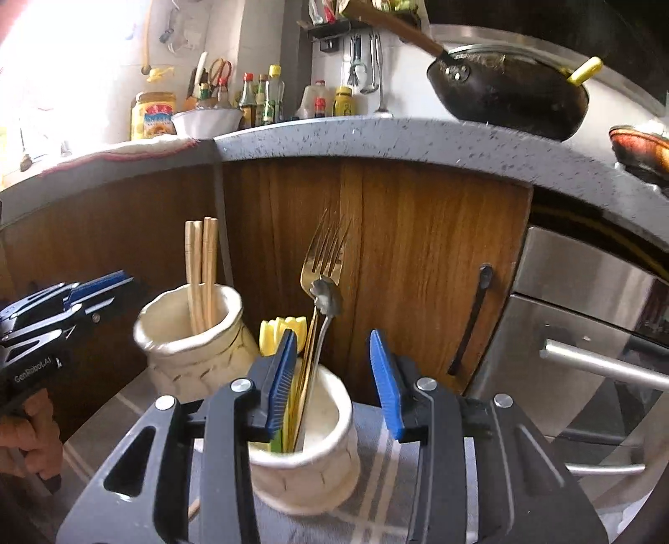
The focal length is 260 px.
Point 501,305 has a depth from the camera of 9.5 inches.
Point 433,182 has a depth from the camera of 9.4 inches.
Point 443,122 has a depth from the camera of 7.3 inches.
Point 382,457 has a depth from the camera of 7.9 inches.
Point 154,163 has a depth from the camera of 11.1 inches.
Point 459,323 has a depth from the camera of 10.9 inches.
